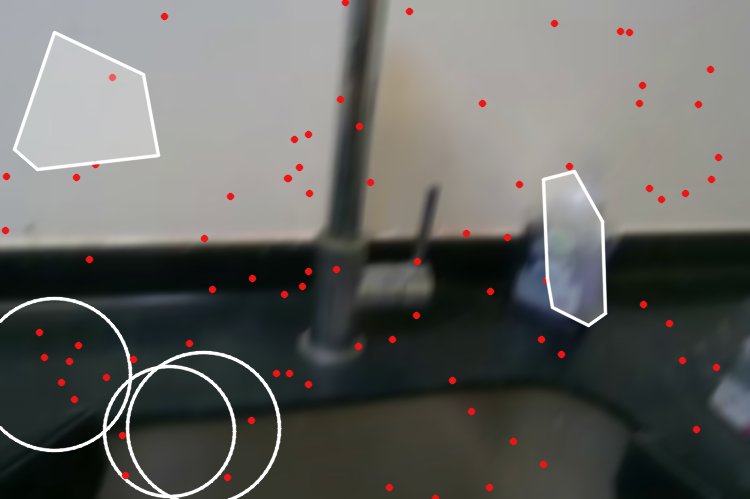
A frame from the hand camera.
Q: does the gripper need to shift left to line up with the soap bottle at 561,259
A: No.
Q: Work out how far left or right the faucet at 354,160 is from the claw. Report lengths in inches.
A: 0.3 inches to the left, roughly.
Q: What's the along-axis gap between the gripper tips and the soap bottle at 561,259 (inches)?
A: It's 13.1 inches.
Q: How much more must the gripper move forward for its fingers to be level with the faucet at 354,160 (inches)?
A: I'd say 10.1 inches.
